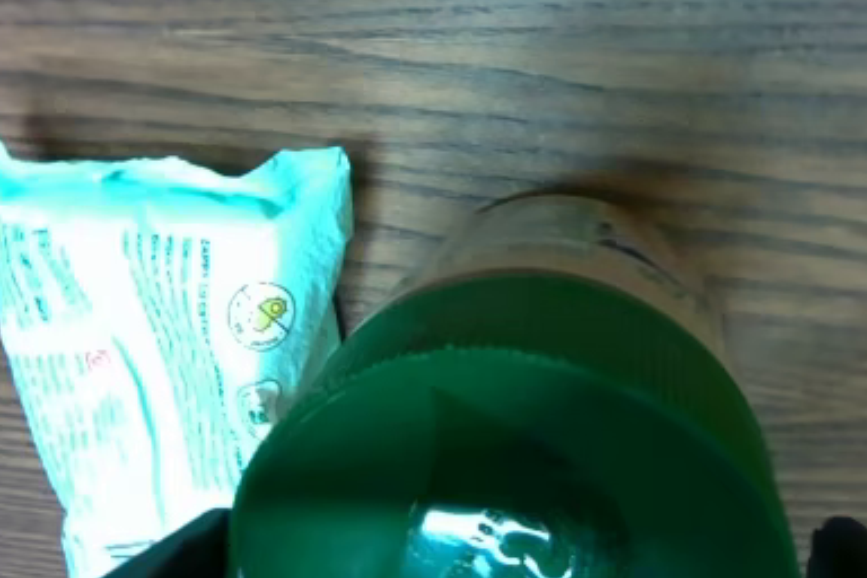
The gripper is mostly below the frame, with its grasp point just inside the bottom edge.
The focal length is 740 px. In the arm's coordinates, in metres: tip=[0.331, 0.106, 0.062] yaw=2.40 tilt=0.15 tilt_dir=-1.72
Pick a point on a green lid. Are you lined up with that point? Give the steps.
Green lid: at (432, 497)
Going straight down, the gripper lands at: (566, 350)
Offset right in the image: about -0.010 m
Offset up in the image: about 0.015 m (measured parallel to the ground, though from here the point appears below the landing spot)
Image right, in the arm's axes = (cos(yaw), sin(yaw)) = (cos(2.40), sin(2.40)) = (-0.737, 0.675)
Image up, in the arm's axes = (-sin(yaw), cos(yaw)) = (-0.675, -0.737)
Move = offset right * image right + offset up * image up = -0.010 * (-0.737, 0.675) + 0.015 * (-0.675, -0.737) = (-0.003, -0.018) m
New position = tip + move = (0.331, 0.106) + (-0.003, -0.018) = (0.328, 0.088) m
Distance to move = sqrt((-0.003)^2 + (-0.018)^2) = 0.018 m
Lined up (within 0.02 m)? 0.018 < 0.02, so yes
